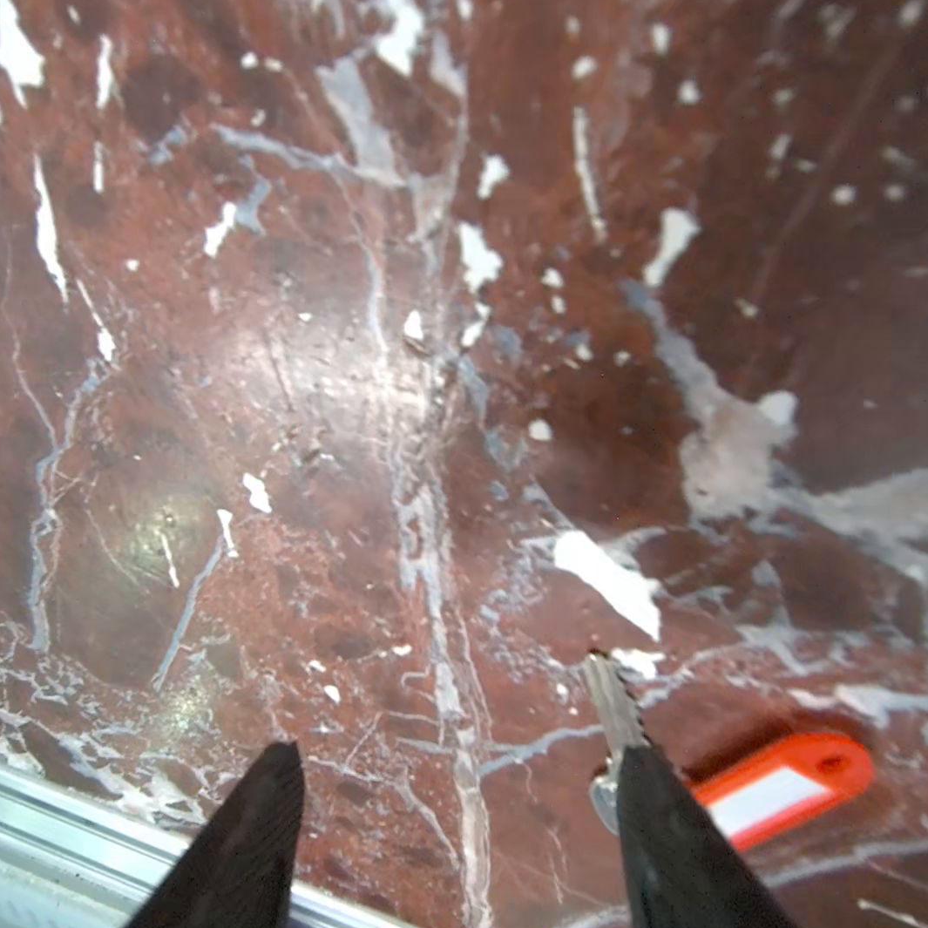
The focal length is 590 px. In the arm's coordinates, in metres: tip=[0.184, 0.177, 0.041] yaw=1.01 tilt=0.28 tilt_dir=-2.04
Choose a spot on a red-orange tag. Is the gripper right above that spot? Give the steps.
Red-orange tag: at (782, 782)
Where the gripper would land: (491, 611)
Gap right in the picture ≈ 0.062 m
Gap up in the picture ≈ -0.024 m
Picture right, in the arm's axes = (cos(yaw), sin(yaw)) = (cos(1.01), sin(1.01)) = (0.532, 0.847)
Picture up, in the arm's axes = (-sin(yaw), cos(yaw)) = (-0.847, 0.532)
Move = gap right × picture right + gap up × picture up = 0.062 × (0.532, 0.847) + (-0.024) × (-0.847, 0.532) = (0.053, 0.040) m
Target = tip + move = (0.184, 0.177) + (0.053, 0.040) = (0.237, 0.217) m
Length of the move = √(0.053² + 0.040²) = 0.066 m
Lined up (within 0.02 m)? 0.066 ≥ 0.02, so no
